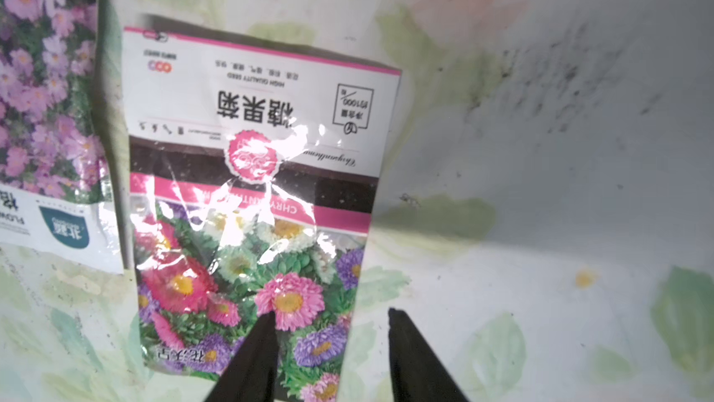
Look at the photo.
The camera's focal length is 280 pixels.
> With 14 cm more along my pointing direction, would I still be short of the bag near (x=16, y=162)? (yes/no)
No.
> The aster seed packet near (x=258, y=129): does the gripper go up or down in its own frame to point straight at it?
Up.
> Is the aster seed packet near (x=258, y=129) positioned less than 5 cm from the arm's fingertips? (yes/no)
No.
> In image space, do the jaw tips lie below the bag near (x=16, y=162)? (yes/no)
Yes.
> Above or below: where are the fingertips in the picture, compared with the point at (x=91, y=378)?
Above.
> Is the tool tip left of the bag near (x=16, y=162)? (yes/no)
No.
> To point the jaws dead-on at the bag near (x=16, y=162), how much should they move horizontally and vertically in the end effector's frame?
Left: 15.2 cm; up: 2.7 cm.
